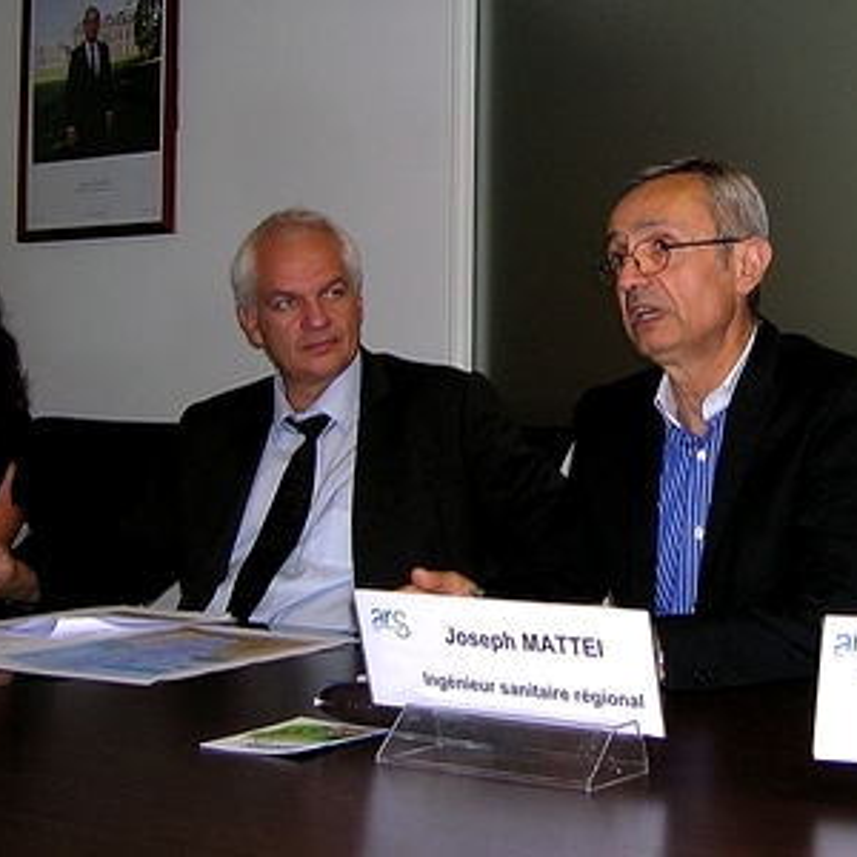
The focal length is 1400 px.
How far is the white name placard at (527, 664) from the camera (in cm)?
109.1
